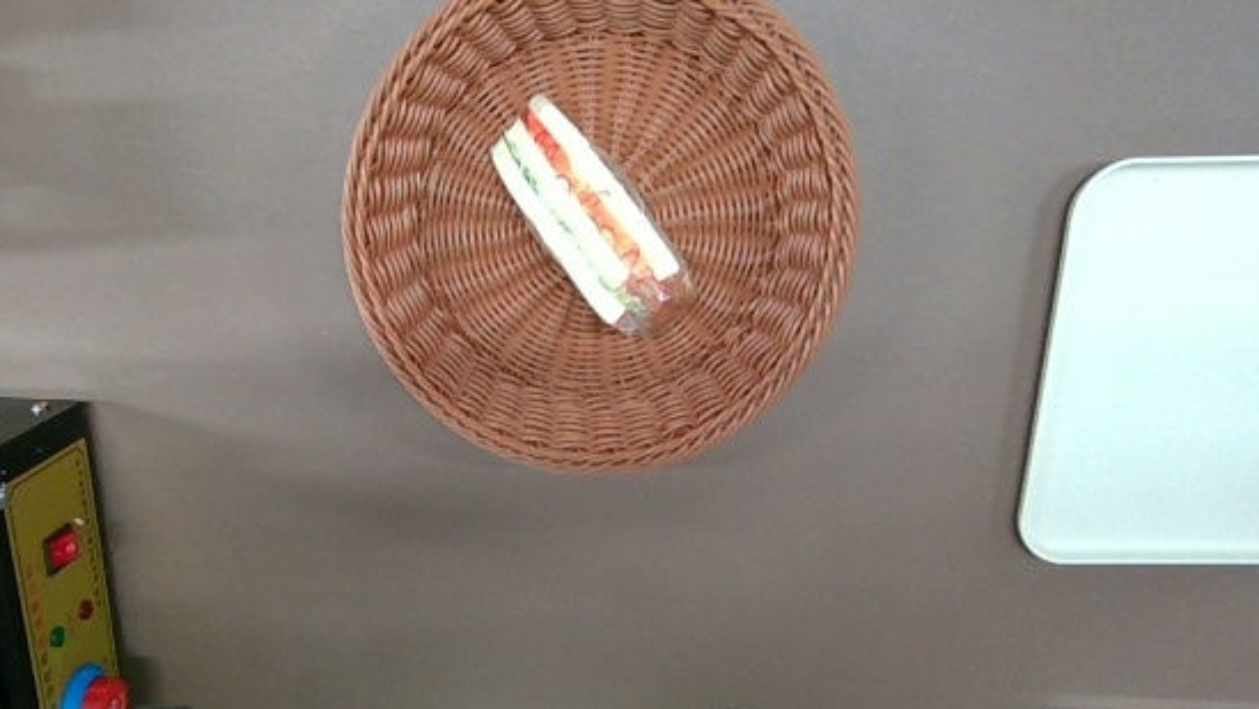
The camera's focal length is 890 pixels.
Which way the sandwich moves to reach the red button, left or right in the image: left.
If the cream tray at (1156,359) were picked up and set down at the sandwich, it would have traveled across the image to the left.
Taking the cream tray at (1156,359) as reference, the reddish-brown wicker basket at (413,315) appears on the left side in the photo.
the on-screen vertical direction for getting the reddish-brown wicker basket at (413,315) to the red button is down
